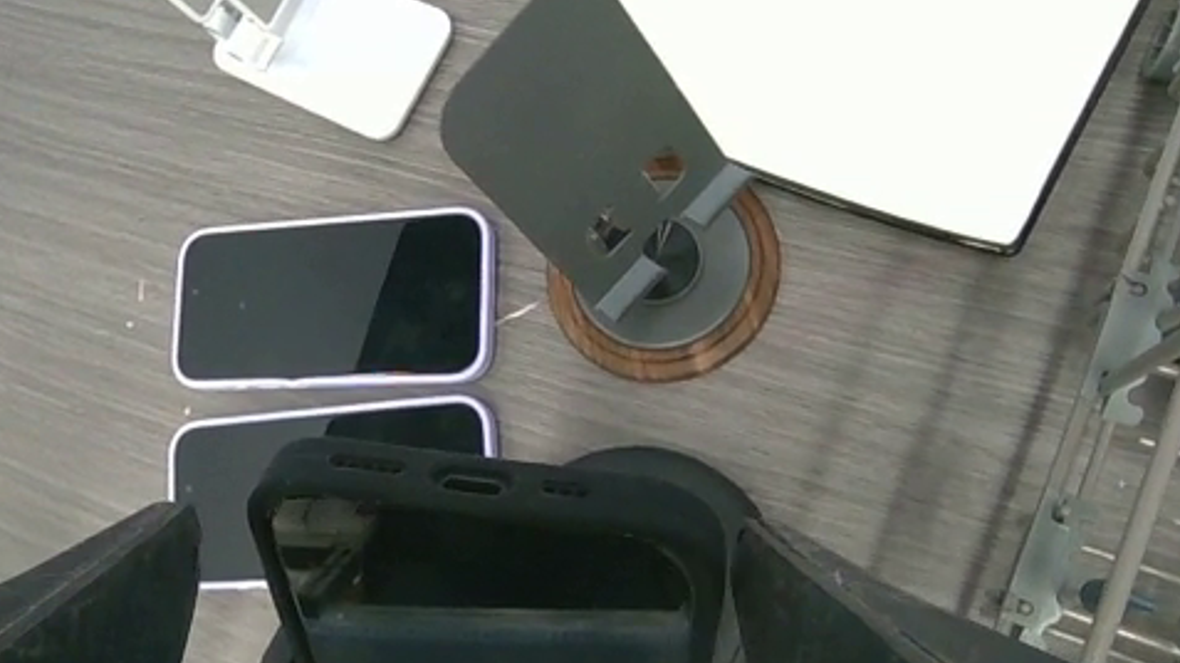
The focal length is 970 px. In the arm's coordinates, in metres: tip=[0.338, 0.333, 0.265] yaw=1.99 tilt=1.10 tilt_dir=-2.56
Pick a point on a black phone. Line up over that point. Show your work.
Black phone: pixel (500, 624)
Spot straight below the gripper: (465, 545)
Offset right in the picture ≈ 0.000 m
Offset up in the picture ≈ -0.012 m
Picture right, in the arm's axes = (cos(yaw), sin(yaw)) = (cos(1.99), sin(1.99)) = (-0.407, 0.913)
Picture up, in the arm's axes = (-sin(yaw), cos(yaw)) = (-0.913, -0.407)
Move = offset right · picture right + offset up · picture up = 0.000 · (-0.407, 0.913) + (-0.012) · (-0.913, -0.407) = (0.011, 0.005) m
Target = tip + move = (0.338, 0.333) + (0.011, 0.005) = (0.349, 0.338) m
Length of the move = √(0.011² + 0.005²) = 0.012 m
Lined up before moving (within 0.02 m)? 0.012 < 0.02, so yes
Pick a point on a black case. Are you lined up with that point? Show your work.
Black case: pixel (416, 478)
Spot straight below the gripper: (465, 545)
Offset right in the picture ≈ -0.007 m
Offset up in the picture ≈ 0.010 m
Picture right, in the arm's axes = (cos(yaw), sin(yaw)) = (cos(1.99), sin(1.99)) = (-0.407, 0.913)
Picture up, in the arm's axes = (-sin(yaw), cos(yaw)) = (-0.913, -0.407)
Move = offset right · picture right + offset up · picture up = -0.007 · (-0.407, 0.913) + 0.010 · (-0.913, -0.407) = (-0.006, -0.010) m
Target = tip + move = (0.338, 0.333) + (-0.006, -0.010) = (0.332, 0.323) m
Length of the move = √((-0.006)² + (-0.010)²) = 0.012 m
Lined up (within 0.02 m)? 0.012 < 0.02, so yes
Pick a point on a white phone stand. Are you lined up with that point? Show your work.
White phone stand: pixel (340, 45)
Spot straight below the gripper: (465, 545)
Offset right in the picture ≈ -0.135 m
Offset up in the picture ≈ 0.250 m
Picture right, in the arm's axes = (cos(yaw), sin(yaw)) = (cos(1.99), sin(1.99)) = (-0.407, 0.913)
Picture up, in the arm's axes = (-sin(yaw), cos(yaw)) = (-0.913, -0.407)
Move = offset right · picture right + offset up · picture up = -0.135 · (-0.407, 0.913) + 0.250 · (-0.913, -0.407) = (-0.173, -0.225) m
Target = tip + move = (0.338, 0.333) + (-0.173, -0.225) = (0.165, 0.108) m
Length of the move = √((-0.173)² + (-0.225)²) = 0.284 m
Lined up (within 0.02 m)? 0.284 ≥ 0.02, so no
